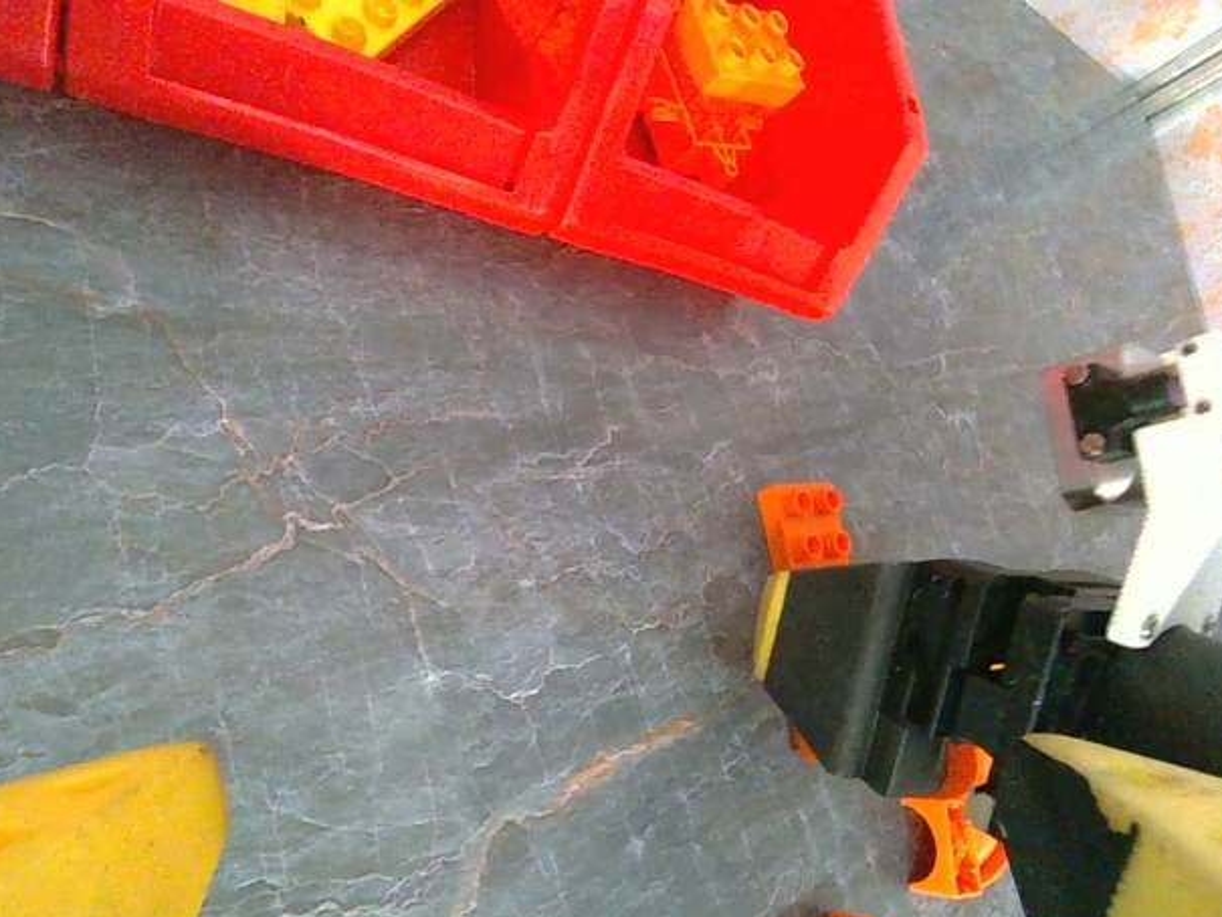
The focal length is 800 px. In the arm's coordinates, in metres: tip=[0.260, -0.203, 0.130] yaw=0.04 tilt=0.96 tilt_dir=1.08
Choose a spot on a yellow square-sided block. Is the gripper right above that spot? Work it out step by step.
Yellow square-sided block: pixel (738, 55)
Spot straight below the gripper: (314, 771)
Gap right in the image ≈ 0.104 m
Gap up in the image ≈ 0.234 m
Image right, in the arm's axes = (cos(yaw), sin(yaw)) = (cos(0.04), sin(0.04)) = (0.999, 0.040)
Image up, in the arm's axes = (-sin(yaw), cos(yaw)) = (-0.040, 0.999)
Move = gap right * image right + gap up * image up = 0.104 * (0.999, 0.040) + 0.234 * (-0.040, 0.999) = (0.095, 0.238) m
Target = tip + move = (0.260, -0.203) + (0.095, 0.238) = (0.355, 0.035) m
Length of the move = sqrt(0.095^2 + 0.238^2) = 0.256 m
Lined up (within 0.02 m)? 0.256 >= 0.02, so no
